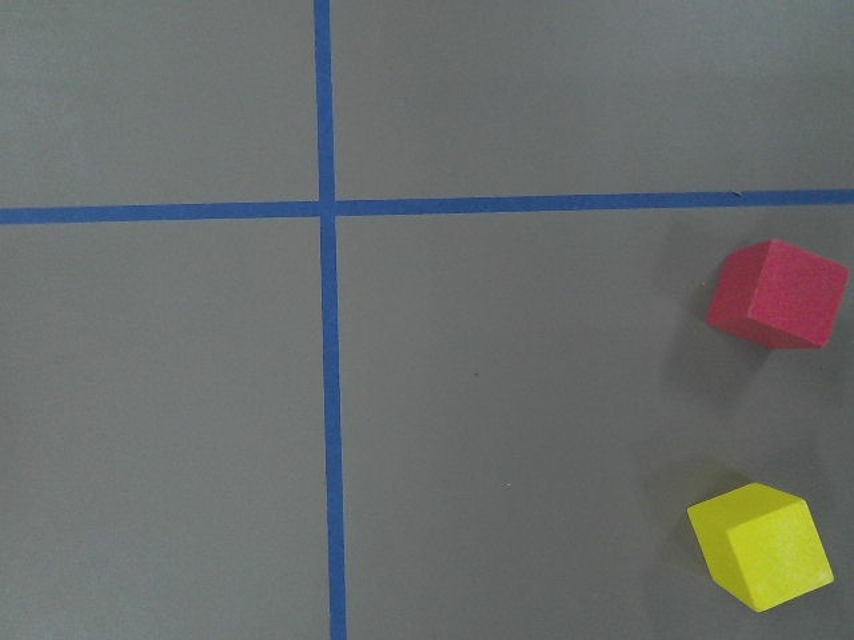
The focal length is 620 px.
[request] Suppose the yellow block at x=761, y=543 gets flicked horizontally so it crosses the whole picture before leaving. Does it go left or right?
[reply] left
[request] Taking x to grow rightward, would the offset dx = x_centre - x_object for the yellow block at x=761, y=543 be negative or positive?
[reply] negative
[request] If the red block at x=778, y=294 were nudged toward the picture's centre line, which way would it travel, right or left?
[reply] left
